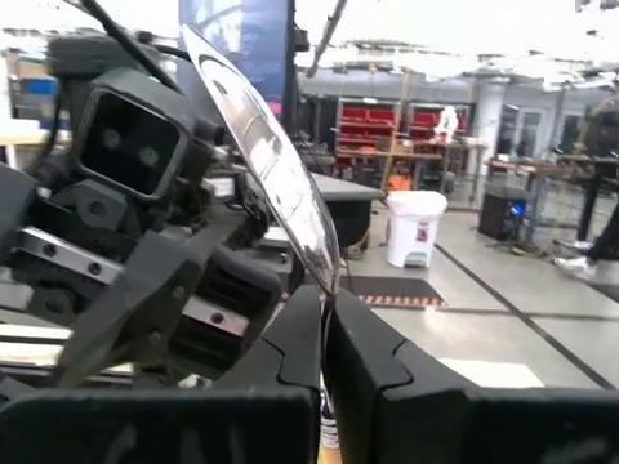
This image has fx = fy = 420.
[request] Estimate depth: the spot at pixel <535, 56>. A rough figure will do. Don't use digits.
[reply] Sixteen feet
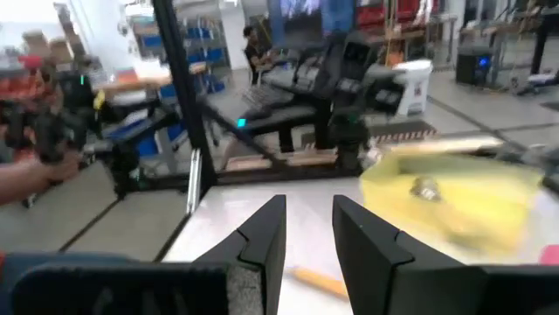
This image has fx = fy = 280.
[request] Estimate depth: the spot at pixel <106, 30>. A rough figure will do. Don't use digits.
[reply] Twelve feet
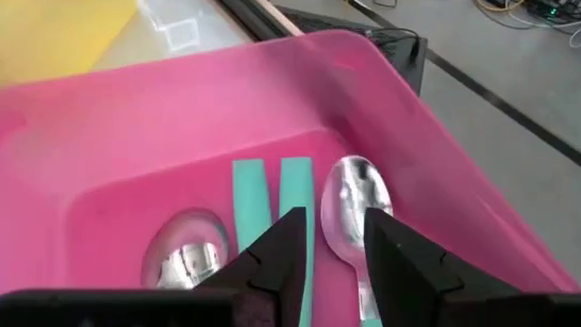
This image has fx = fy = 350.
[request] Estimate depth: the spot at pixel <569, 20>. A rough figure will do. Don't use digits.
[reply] Six feet
